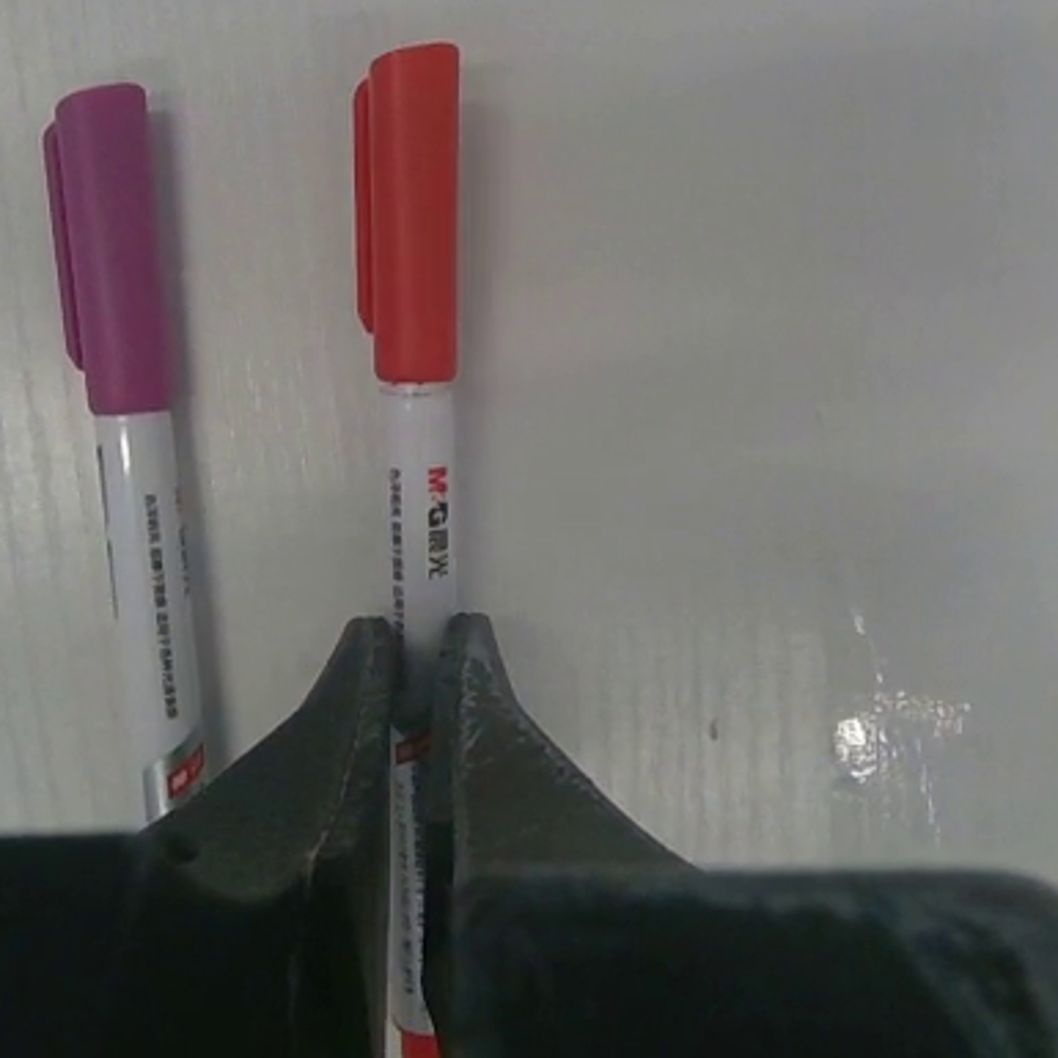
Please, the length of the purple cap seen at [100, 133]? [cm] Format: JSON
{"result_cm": 4.1}
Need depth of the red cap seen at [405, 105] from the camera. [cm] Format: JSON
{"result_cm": 12.9}
